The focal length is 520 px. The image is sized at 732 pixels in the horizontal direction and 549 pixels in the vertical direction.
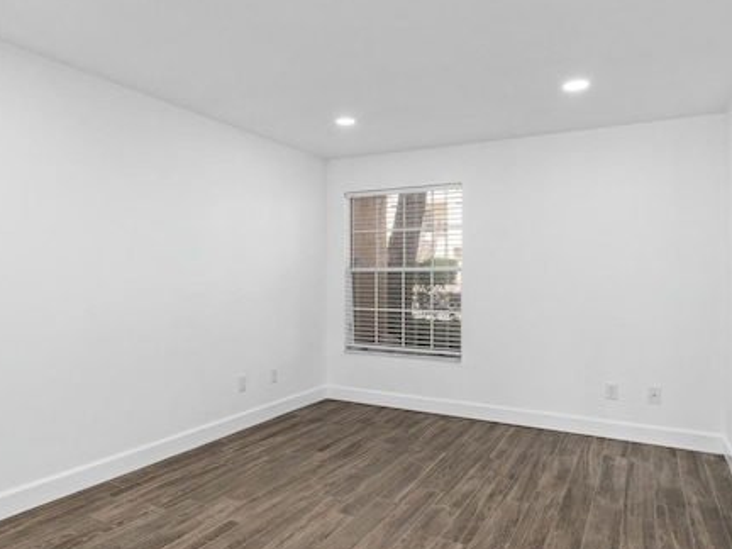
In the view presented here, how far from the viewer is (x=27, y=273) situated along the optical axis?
2885 millimetres

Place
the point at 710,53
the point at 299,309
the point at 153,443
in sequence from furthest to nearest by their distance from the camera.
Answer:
the point at 299,309 > the point at 153,443 > the point at 710,53

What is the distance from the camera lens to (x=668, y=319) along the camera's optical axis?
4117mm

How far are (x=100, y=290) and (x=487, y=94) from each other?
2.84 meters

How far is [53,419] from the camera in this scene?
300cm

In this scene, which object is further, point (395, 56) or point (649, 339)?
point (649, 339)

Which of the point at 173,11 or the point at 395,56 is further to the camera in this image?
the point at 395,56

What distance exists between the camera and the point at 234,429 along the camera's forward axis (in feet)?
14.1

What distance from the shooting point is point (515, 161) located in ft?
15.4

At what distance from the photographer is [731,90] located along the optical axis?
3.50m

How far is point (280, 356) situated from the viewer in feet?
16.1

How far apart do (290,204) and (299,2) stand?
2.76 meters

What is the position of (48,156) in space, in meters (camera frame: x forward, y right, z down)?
(3.00, -1.84, -0.68)

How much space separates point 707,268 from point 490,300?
166cm

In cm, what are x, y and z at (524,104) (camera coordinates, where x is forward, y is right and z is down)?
(377, 112, -121)

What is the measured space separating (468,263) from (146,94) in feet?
9.88

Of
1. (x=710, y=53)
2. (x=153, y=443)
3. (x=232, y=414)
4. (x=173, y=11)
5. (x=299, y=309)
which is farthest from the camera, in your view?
(x=299, y=309)

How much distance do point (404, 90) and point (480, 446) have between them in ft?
8.77

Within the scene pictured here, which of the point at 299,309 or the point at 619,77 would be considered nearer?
the point at 619,77

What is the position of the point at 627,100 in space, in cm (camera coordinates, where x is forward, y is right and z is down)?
(369, 181, -120)

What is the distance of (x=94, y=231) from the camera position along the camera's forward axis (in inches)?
128

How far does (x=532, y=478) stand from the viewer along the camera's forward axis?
3.39m

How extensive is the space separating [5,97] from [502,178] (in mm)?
3726
